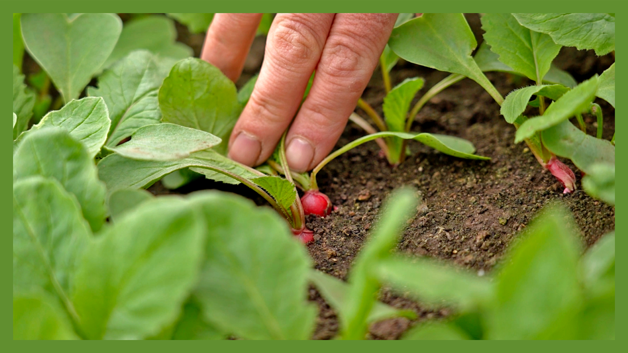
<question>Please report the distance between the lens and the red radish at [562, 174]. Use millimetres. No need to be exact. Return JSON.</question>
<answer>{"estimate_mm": 293}</answer>
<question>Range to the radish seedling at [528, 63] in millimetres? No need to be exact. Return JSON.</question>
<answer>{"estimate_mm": 307}</answer>
